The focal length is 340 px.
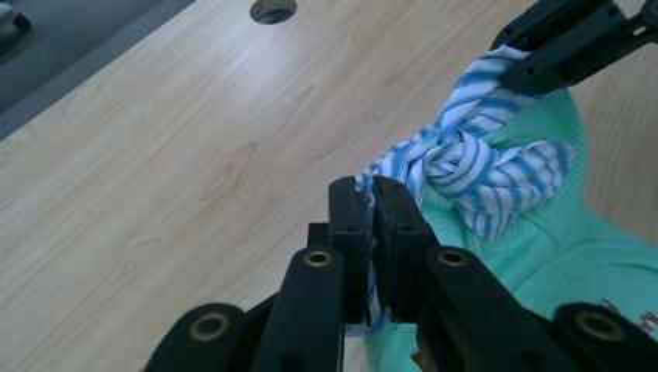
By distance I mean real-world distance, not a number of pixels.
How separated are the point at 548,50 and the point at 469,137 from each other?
4.9 centimetres

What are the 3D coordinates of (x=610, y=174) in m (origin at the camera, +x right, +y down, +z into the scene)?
(0.193, -0.008, 0.229)

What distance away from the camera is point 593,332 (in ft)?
0.171

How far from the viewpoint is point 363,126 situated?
10.39 inches

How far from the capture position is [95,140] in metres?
0.279

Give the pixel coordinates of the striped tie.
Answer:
(472,160)

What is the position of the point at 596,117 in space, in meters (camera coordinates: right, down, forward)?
(0.201, -0.052, 0.251)

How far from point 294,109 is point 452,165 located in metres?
0.193

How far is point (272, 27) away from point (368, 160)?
0.589ft

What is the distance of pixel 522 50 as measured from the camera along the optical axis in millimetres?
129

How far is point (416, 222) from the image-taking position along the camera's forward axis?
2.99 inches

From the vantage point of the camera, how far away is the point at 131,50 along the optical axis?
0.329 metres

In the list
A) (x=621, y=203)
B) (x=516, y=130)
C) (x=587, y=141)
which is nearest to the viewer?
(x=516, y=130)

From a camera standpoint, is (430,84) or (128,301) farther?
(430,84)

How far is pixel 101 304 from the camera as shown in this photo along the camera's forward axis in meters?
0.214

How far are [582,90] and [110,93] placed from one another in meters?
0.400

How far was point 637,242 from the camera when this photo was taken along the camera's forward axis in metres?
0.198

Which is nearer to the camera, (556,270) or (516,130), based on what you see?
(516,130)
